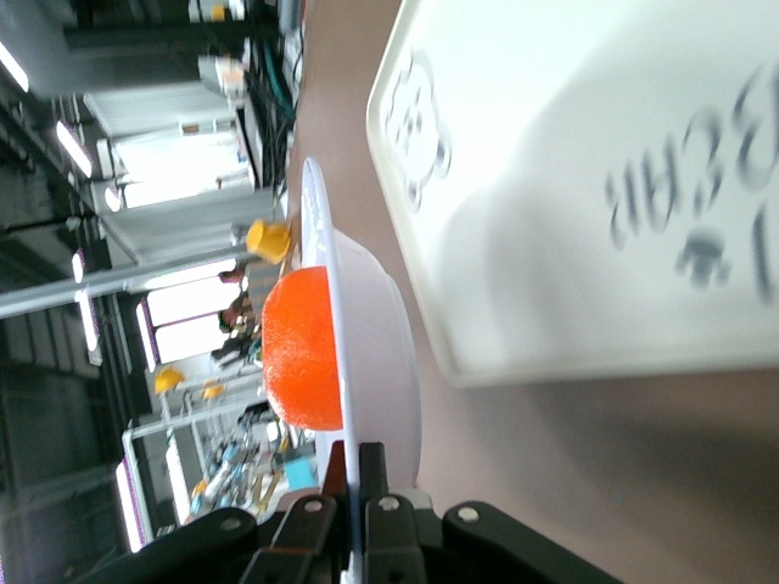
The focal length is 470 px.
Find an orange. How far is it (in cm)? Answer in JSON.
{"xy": [298, 341], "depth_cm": 18.0}
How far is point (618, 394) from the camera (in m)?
0.236
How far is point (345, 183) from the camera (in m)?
0.628
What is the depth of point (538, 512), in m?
0.344
